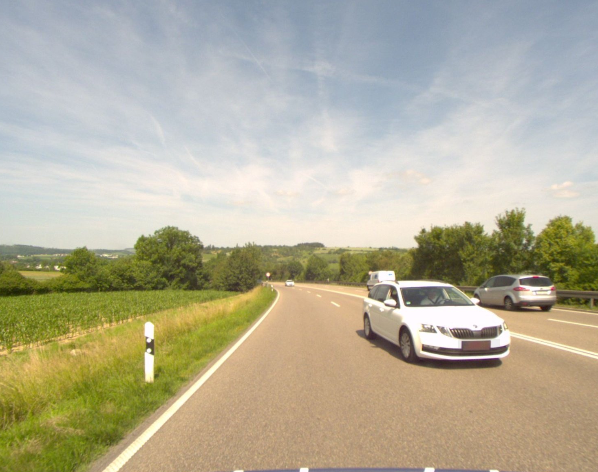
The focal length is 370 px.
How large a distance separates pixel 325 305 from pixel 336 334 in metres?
12.0

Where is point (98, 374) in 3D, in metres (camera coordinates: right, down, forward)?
(-3.67, 2.54, 6.59)

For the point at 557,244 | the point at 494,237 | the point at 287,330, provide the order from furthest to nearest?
the point at 494,237
the point at 557,244
the point at 287,330

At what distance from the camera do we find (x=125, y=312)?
76.0 ft

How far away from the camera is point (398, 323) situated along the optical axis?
24.8ft

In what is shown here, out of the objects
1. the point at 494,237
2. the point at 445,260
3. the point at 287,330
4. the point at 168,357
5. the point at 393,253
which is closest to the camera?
the point at 168,357

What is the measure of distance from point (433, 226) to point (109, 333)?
1357 inches

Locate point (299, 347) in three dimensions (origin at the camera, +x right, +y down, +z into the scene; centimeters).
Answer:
(1, 274, 883)

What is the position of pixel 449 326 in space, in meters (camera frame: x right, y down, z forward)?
(3.02, 1.81, 7.19)

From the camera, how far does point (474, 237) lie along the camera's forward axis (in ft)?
112

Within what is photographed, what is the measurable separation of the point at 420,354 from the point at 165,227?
209ft

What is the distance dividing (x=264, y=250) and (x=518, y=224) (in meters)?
53.9

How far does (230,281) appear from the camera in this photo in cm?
6961

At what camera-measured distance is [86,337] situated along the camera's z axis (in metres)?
14.7

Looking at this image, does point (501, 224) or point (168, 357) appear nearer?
point (168, 357)

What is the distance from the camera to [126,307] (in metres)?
25.3

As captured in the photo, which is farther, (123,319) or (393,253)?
(393,253)

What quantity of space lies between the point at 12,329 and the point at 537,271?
2997 centimetres

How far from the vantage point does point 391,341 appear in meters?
7.44

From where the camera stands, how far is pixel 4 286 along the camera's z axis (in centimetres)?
3655

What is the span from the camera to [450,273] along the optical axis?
3686 cm

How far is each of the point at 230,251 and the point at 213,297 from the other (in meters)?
31.9

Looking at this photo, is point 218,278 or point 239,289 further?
point 218,278
